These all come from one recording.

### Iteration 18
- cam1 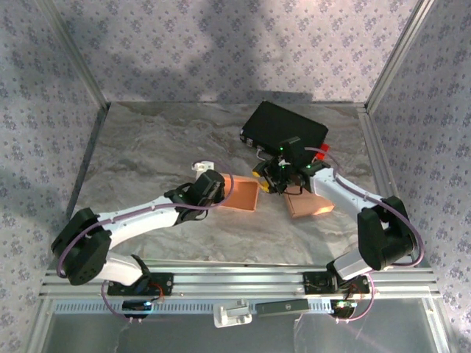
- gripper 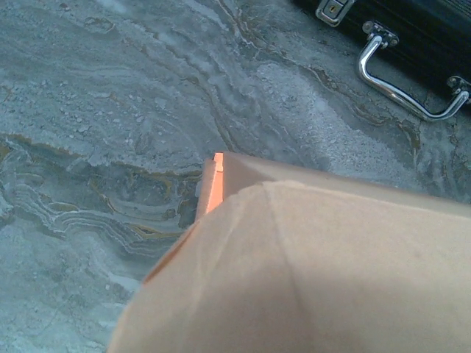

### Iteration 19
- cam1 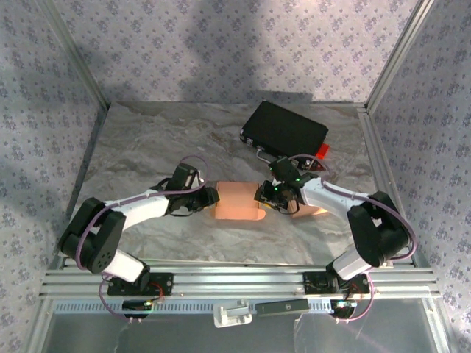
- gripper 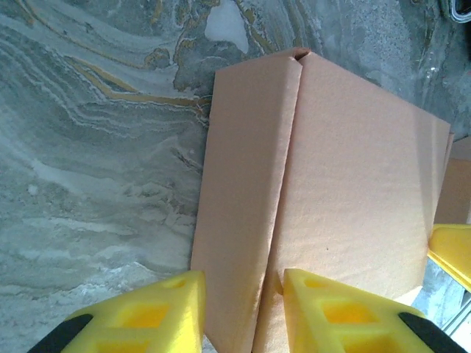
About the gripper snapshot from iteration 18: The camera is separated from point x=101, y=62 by 219 mm.
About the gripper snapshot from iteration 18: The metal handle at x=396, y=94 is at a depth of 270 mm.
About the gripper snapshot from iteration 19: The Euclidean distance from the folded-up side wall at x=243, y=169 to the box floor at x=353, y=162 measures 45 mm.
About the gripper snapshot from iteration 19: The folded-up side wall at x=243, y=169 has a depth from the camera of 95 mm.
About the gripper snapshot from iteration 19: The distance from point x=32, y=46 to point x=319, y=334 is 99 mm.
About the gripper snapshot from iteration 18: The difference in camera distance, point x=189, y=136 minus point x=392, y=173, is -34 mm.
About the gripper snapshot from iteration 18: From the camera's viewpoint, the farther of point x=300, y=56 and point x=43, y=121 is point x=300, y=56.
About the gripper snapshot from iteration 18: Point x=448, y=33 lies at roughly 240 mm from the camera.
